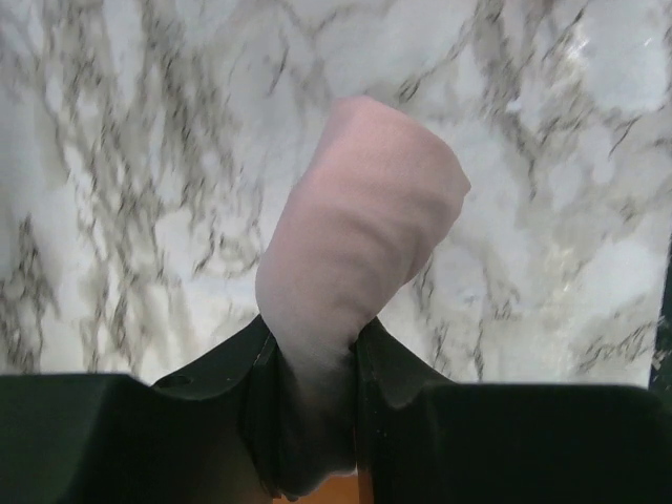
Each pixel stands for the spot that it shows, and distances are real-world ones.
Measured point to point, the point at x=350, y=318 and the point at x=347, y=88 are 15 cm apart.
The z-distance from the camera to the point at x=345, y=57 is 21 cm.
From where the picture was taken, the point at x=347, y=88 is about 21 cm away.
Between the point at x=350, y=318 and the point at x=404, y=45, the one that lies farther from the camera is the point at x=404, y=45.
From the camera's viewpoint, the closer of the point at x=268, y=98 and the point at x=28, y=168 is the point at x=268, y=98.
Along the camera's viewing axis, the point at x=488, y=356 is 21 cm out.
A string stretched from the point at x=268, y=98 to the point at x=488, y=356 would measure 18 cm.
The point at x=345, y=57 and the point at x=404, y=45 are 3 cm apart.
